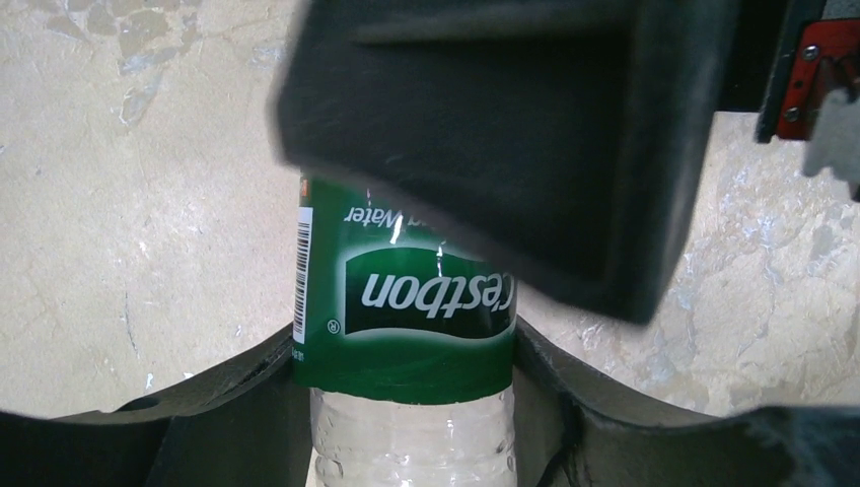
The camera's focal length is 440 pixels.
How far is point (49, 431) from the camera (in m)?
0.04
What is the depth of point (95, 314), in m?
0.23
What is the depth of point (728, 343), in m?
0.25
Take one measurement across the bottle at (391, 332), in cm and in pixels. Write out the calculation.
Physical span ≈ 5.1 cm
Edge pixels: (293, 332), (513, 332)
Span in the image = 513 − 293 = 220 px
